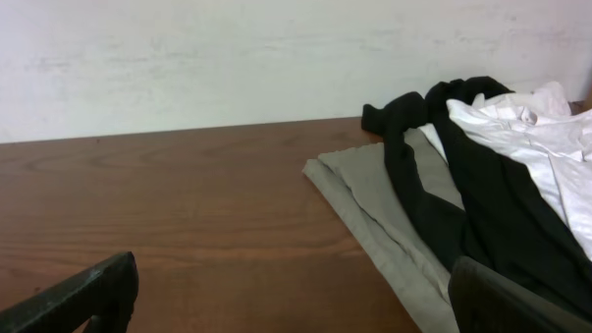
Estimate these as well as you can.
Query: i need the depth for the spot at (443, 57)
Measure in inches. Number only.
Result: 21.9
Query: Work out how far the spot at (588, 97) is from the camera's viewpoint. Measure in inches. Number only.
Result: 23.4
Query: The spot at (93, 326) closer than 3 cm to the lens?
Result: No
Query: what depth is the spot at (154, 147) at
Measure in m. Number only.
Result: 0.555
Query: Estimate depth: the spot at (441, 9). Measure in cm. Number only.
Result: 51.5
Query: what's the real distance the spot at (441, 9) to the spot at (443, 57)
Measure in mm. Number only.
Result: 80
